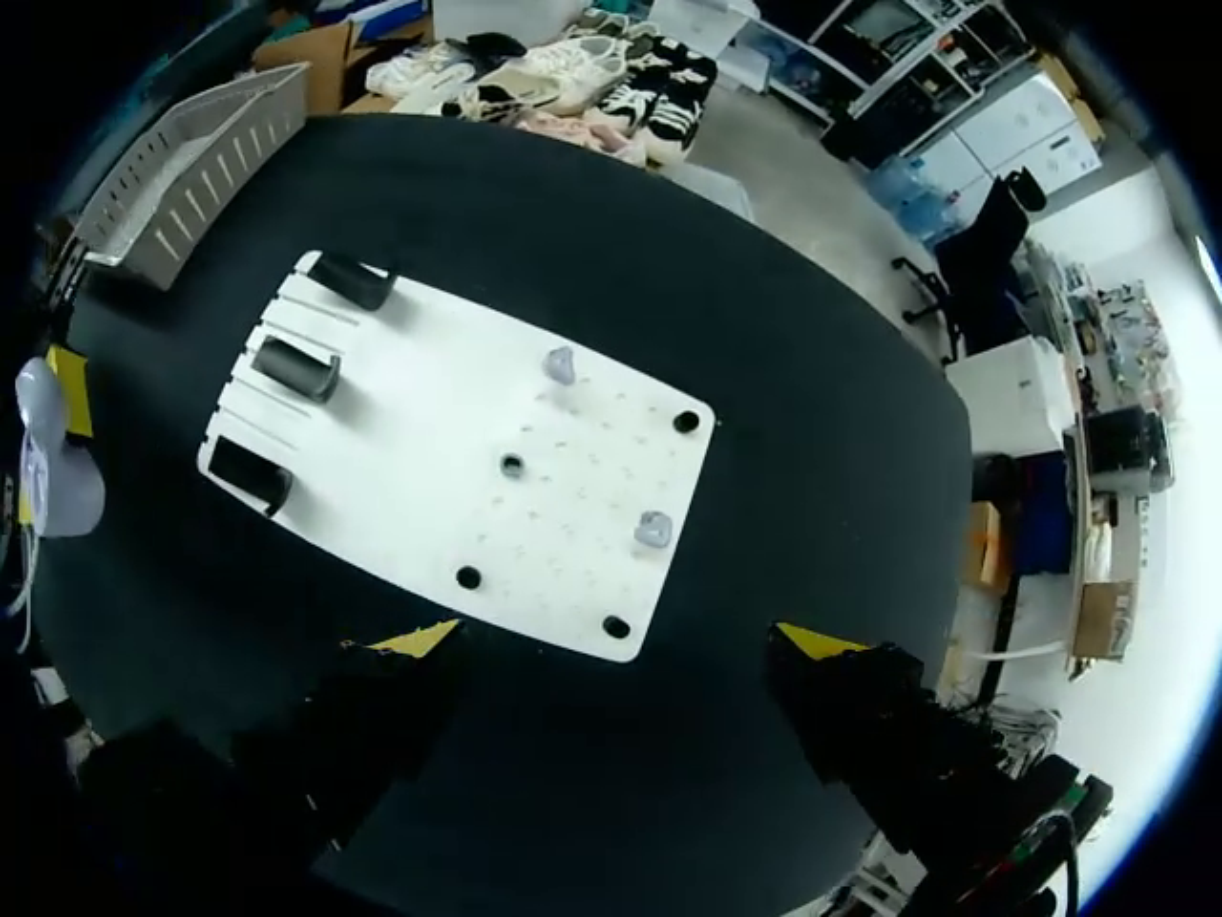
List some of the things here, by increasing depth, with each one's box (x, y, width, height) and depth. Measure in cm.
1. black plastic clip: [252, 336, 90, 67], 14.9 cm
2. black plastic clip: [307, 252, 90, 59], 16.9 cm
3. white plastic board: [199, 252, 517, 409], 19.9 cm

